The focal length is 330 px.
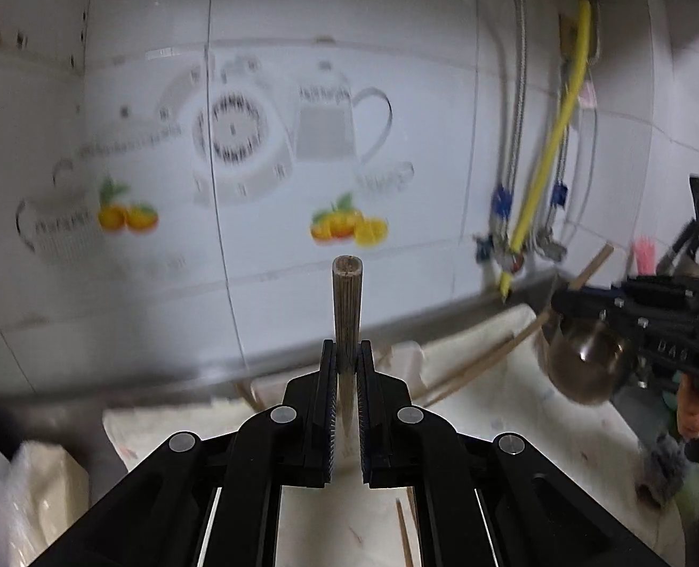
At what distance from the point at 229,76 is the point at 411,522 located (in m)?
0.511

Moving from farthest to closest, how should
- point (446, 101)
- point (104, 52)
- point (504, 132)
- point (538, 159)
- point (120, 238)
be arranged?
point (538, 159), point (504, 132), point (446, 101), point (120, 238), point (104, 52)

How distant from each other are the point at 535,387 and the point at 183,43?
2.210 ft

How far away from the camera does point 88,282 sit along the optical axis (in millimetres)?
269

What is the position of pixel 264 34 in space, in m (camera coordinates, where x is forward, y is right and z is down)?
(0.236, -0.081, -0.234)

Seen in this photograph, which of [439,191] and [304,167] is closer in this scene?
[304,167]

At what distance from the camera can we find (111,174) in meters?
0.236

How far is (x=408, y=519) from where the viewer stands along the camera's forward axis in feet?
1.012

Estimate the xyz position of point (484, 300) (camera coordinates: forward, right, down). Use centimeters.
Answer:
(52.7, 23.1, 3.0)

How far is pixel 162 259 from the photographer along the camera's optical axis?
29.9 cm

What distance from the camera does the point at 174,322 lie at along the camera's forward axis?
33.5 centimetres

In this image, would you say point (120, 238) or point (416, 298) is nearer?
point (120, 238)

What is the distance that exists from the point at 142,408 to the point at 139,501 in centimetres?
35.7

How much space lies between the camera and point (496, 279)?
0.551m

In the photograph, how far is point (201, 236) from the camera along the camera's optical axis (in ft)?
1.009

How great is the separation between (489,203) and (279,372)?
0.385m

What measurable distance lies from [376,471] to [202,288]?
1.039 feet

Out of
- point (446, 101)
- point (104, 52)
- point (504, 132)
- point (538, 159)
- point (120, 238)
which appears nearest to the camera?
point (104, 52)

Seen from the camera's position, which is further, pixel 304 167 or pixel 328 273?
pixel 328 273

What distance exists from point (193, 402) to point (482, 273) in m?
0.478

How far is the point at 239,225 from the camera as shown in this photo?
0.321m

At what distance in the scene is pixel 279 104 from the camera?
27.8cm

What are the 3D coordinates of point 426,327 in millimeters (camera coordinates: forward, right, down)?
(483, 116, 67)
